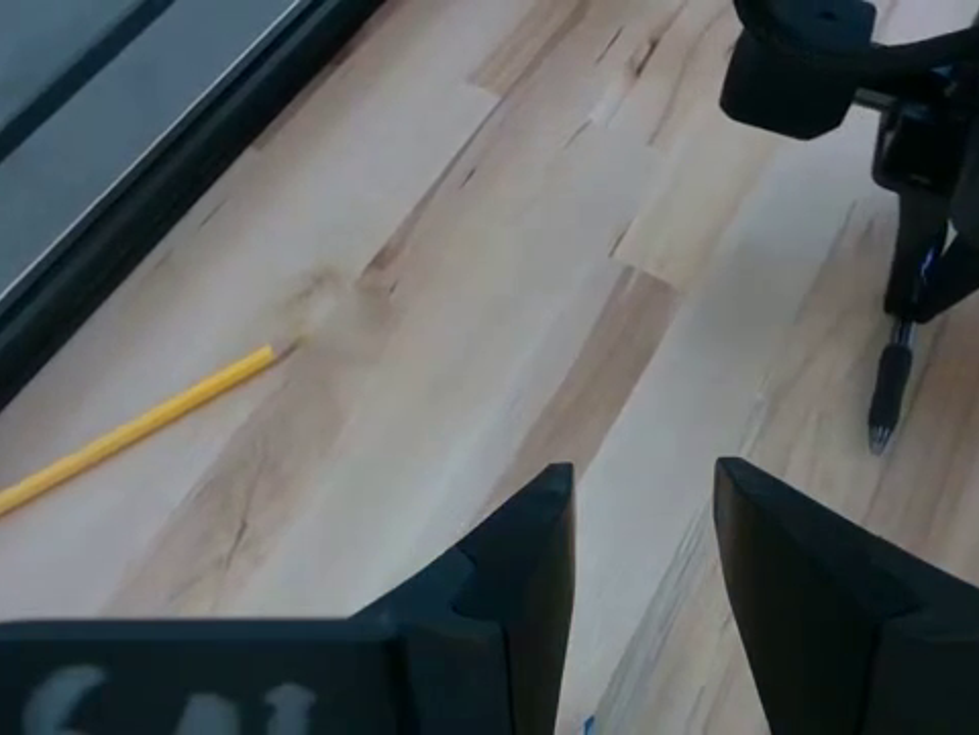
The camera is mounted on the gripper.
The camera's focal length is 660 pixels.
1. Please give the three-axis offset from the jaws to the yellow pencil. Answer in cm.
Left 22.8 centimetres, down 7.3 centimetres, forward 12.5 centimetres
